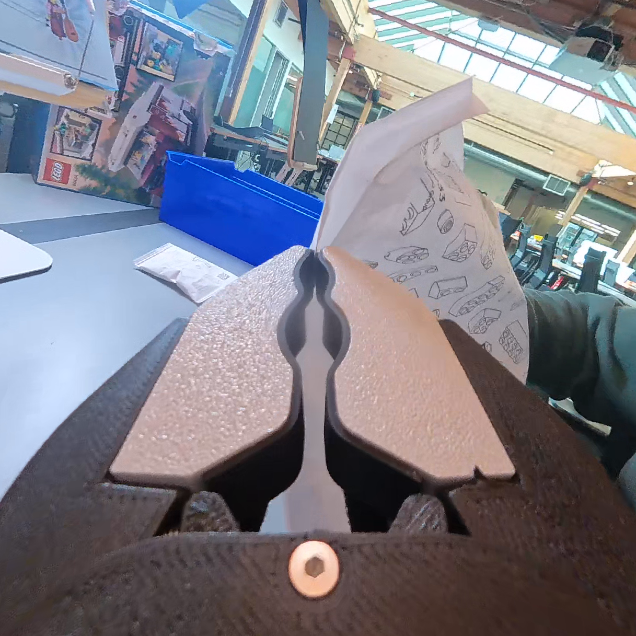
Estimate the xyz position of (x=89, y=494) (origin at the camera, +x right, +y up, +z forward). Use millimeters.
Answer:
(-33, -25, 64)

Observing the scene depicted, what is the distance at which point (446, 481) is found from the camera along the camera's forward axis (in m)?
0.07

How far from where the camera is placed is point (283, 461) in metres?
0.07

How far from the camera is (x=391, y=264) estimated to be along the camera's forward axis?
0.14m

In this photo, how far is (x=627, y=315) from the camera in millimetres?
459

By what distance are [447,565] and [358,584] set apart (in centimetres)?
1.1

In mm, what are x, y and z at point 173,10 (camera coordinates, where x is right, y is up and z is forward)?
(-250, 543, 686)

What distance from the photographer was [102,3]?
1.160ft

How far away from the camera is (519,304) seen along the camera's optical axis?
0.17m

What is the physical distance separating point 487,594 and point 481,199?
131mm

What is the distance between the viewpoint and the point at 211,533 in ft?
0.18

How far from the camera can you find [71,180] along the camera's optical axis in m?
0.58
